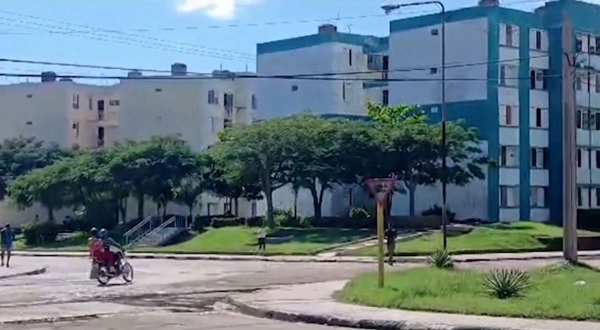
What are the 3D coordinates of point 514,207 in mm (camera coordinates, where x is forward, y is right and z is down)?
(73562, 14232, 2856)

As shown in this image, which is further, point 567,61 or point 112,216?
point 112,216

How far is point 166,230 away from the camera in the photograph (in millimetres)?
72438

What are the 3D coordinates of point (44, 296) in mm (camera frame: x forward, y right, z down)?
(26812, -6180, 3184)

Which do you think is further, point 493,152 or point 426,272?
point 493,152

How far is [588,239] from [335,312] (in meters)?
40.8

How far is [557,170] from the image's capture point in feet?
245

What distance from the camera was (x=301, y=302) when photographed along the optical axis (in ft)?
76.4

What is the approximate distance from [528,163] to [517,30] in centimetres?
895

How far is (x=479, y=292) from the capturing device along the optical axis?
21875 millimetres

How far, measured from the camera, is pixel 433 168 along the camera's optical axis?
66438mm

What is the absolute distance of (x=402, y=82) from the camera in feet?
252

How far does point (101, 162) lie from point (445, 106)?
80.9 ft

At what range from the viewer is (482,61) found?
70.9 metres

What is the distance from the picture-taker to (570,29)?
3150 centimetres

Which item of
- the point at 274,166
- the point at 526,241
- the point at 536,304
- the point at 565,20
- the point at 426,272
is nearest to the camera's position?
the point at 536,304

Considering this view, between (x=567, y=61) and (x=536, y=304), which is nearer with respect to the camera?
(x=536, y=304)

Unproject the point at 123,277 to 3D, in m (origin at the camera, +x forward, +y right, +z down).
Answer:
(32.88, -5.23, 3.35)

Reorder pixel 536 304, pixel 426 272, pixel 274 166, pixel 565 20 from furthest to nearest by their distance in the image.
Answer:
pixel 274 166
pixel 565 20
pixel 426 272
pixel 536 304

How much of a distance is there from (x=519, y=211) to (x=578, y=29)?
1281cm

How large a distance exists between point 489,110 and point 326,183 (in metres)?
12.0

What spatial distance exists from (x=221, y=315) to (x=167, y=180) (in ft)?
173

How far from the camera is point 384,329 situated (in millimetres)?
18594
